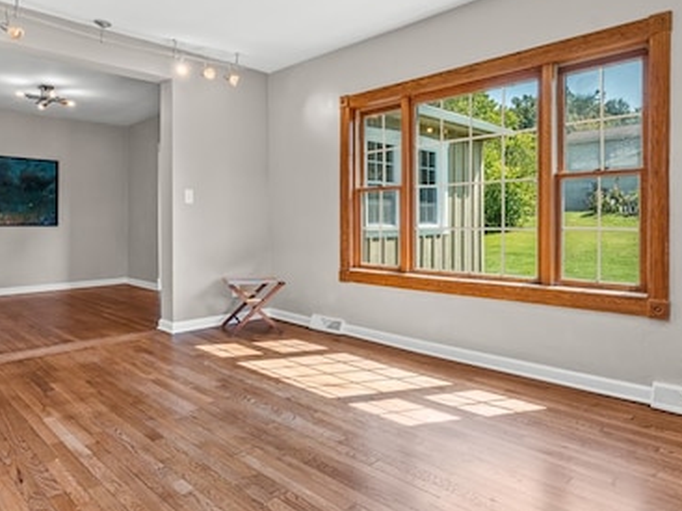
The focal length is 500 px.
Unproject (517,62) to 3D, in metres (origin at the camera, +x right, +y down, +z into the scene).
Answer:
(1.20, -1.33, 3.54)

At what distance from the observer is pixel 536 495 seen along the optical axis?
200 centimetres

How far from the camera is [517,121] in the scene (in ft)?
12.2

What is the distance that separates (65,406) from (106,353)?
46.6 inches

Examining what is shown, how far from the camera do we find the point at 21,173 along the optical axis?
22.8 feet

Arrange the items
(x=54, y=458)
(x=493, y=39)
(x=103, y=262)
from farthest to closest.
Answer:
1. (x=103, y=262)
2. (x=493, y=39)
3. (x=54, y=458)

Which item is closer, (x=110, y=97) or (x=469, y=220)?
(x=469, y=220)

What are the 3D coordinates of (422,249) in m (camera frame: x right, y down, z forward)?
(0.69, -0.05, 4.38)

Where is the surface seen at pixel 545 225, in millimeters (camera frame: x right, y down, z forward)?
(1368, -203, 3499)

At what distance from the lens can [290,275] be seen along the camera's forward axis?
527 cm

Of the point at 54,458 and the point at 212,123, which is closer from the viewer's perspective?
the point at 54,458

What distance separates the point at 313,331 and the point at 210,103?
250 centimetres

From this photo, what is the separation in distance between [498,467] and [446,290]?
6.18 ft

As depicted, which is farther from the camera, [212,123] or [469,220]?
[212,123]

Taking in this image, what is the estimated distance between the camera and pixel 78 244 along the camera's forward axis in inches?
300

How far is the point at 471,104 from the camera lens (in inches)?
157

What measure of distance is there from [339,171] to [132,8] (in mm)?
2181

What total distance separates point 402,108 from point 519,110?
103cm

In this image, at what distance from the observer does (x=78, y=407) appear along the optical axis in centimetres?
278

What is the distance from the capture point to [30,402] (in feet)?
9.35

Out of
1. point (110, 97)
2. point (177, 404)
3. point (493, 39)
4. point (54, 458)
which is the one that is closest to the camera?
point (54, 458)

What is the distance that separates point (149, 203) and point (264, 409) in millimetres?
5698

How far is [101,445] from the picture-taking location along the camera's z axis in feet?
7.60
